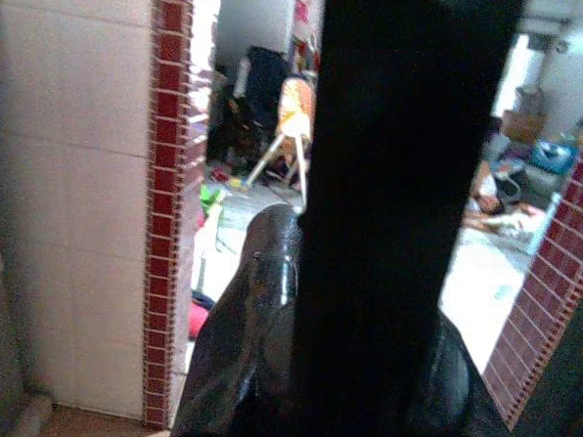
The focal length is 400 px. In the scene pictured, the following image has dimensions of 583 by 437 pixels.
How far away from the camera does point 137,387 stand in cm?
102.3

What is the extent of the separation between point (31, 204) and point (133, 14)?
1.536ft

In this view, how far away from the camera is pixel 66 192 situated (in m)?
0.845

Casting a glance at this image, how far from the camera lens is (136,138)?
780 mm

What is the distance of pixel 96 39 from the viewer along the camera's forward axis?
724 millimetres

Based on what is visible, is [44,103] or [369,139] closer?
[369,139]

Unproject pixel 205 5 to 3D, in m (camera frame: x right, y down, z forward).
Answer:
(-0.161, -0.402, 0.753)

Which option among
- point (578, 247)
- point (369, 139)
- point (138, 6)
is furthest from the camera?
point (578, 247)

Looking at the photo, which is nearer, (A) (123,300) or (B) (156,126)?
(B) (156,126)

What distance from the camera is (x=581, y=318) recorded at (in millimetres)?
871

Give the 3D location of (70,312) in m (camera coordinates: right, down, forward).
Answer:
(-0.532, 0.227, 0.958)

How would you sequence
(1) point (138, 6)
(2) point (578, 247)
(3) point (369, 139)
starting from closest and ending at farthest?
(3) point (369, 139), (1) point (138, 6), (2) point (578, 247)

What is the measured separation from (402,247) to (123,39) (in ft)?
2.632

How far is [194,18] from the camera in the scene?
69.9cm

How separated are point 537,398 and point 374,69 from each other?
3.850 ft

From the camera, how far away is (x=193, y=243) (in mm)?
978

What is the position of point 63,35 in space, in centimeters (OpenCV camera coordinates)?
(-41.8, -33.5, 72.9)

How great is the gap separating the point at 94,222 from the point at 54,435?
57.6 centimetres

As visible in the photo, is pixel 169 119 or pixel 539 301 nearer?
pixel 169 119

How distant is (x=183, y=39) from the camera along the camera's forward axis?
2.285 feet

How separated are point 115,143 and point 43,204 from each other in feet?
0.772

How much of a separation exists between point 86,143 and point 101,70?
0.148 metres

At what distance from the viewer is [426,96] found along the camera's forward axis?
52mm
